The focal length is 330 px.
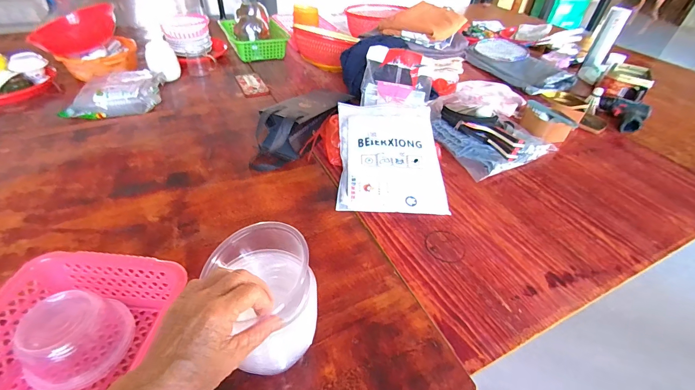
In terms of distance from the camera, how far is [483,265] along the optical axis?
0.574 m

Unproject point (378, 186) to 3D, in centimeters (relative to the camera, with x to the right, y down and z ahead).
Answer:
(6.4, -1.8, 67.4)

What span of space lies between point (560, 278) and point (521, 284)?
77mm

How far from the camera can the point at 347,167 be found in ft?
2.332

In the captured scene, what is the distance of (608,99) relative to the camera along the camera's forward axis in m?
1.069

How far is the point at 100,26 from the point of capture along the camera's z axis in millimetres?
1004

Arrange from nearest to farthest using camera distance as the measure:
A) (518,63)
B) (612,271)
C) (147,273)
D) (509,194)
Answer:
(147,273) < (612,271) < (509,194) < (518,63)

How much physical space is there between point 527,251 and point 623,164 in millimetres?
479

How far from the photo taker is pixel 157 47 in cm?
104.1

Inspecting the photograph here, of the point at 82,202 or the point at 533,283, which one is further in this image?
the point at 82,202

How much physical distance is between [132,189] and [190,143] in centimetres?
17.2

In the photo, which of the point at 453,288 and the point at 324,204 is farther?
the point at 324,204

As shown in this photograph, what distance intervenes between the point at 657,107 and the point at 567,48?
45.8 centimetres

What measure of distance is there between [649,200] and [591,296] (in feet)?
1.305

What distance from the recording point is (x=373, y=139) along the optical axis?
738mm

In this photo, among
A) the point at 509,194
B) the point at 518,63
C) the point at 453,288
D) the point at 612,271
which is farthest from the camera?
the point at 518,63

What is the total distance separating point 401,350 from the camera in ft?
1.484

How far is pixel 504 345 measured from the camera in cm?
47.1

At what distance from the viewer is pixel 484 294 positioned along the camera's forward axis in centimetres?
53.0

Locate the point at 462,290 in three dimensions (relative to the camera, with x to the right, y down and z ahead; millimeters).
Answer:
(187, 157, 532)

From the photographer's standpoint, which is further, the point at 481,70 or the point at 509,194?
the point at 481,70

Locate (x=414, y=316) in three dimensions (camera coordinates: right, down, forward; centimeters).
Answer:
(10.2, 18.4, 49.3)

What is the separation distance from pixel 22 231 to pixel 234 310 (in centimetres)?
56.4
